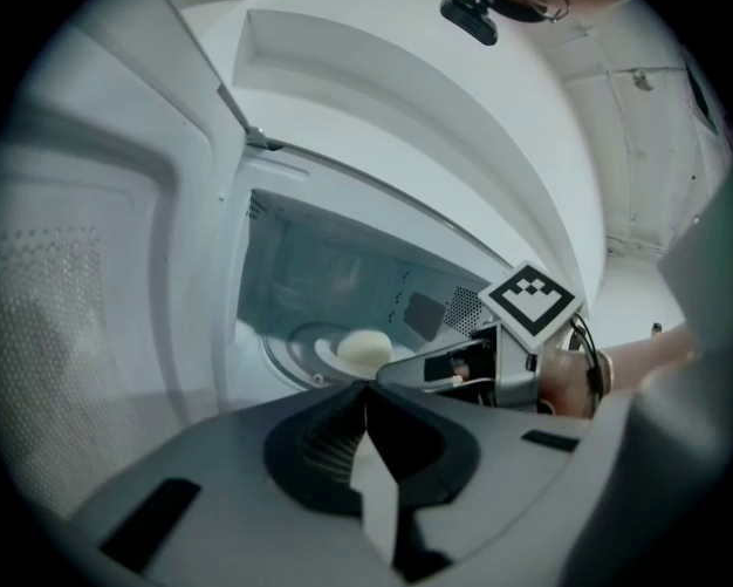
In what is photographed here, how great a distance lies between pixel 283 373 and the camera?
0.618 feet

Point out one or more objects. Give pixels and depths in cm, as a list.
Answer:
- food [365, 346]: 23.2 cm

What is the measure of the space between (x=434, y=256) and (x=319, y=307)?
0.947 ft

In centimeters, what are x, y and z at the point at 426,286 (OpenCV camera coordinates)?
(11.7, -1.4, 33.2)

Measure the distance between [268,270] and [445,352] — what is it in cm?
32.0

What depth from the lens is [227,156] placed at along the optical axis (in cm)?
6.3

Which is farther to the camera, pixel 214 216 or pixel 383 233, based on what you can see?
pixel 383 233

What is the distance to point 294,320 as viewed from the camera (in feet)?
1.058

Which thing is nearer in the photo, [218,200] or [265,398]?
[218,200]

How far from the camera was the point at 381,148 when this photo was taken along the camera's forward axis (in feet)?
1.316

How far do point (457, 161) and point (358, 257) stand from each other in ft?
1.630

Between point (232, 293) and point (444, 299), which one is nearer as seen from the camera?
point (232, 293)

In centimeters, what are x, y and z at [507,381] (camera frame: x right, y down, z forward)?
(9.4, 5.8, 9.1)

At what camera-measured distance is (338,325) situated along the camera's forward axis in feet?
1.201

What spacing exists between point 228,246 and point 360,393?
0.123 meters

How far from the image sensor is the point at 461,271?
18.8 cm

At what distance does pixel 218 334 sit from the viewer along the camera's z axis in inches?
4.37

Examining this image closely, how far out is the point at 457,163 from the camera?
47.7 cm
